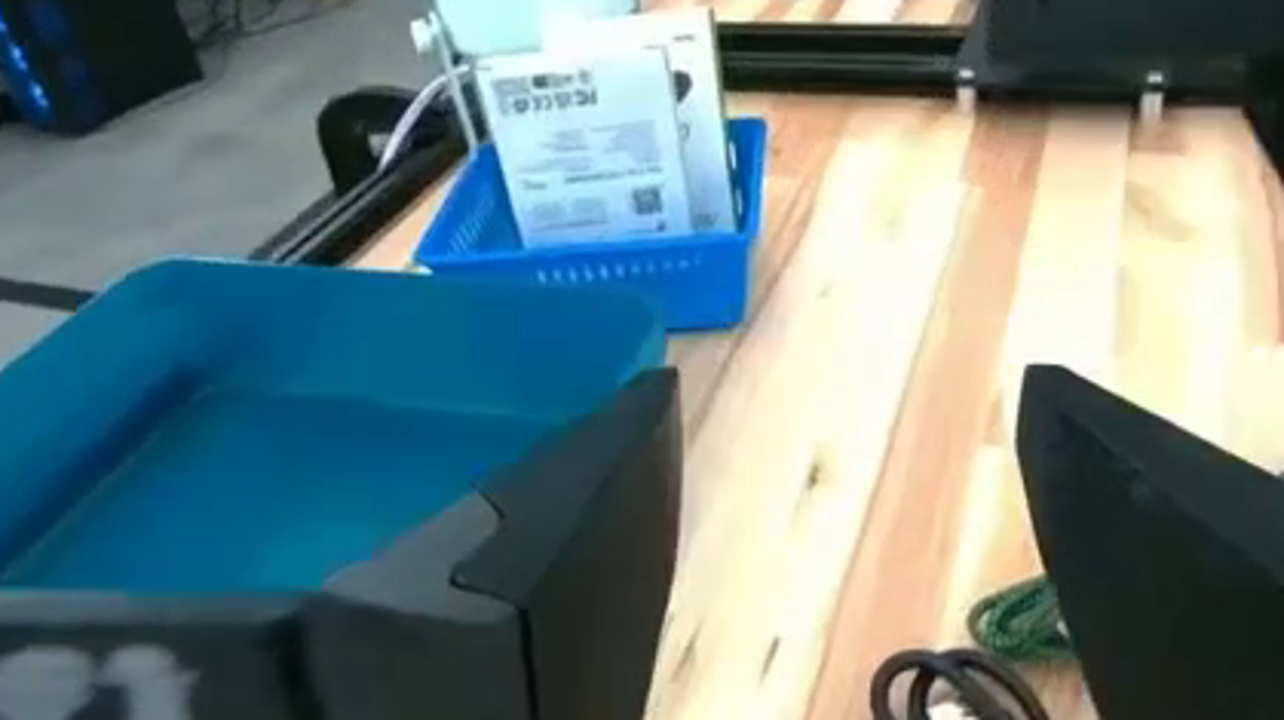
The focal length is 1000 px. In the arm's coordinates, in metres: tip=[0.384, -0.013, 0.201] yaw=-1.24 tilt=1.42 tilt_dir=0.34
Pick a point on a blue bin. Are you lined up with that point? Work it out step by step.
Blue bin: at (185, 442)
Where the gripper would land if lowered vertically: below the picture
Gap right in the picture ≈ -0.283 m
Gap up in the picture ≈ 0.246 m
Picture right, in the arm's axes = (cos(yaw), sin(yaw)) = (cos(-1.24), sin(-1.24)) = (0.325, -0.946)
Picture up, in the arm's axes = (-sin(yaw), cos(yaw)) = (0.946, 0.325)
Move = gap right × picture right + gap up × picture up = -0.283 × (0.325, -0.946) + 0.246 × (0.946, 0.325) = (0.141, 0.348) m
Target = tip + move = (0.384, -0.013) + (0.141, 0.348) = (0.525, 0.335) m
Distance to move = √(0.141² + 0.348²) = 0.375 m
Lined up (within 0.02 m)? 0.375 ≥ 0.02, so no
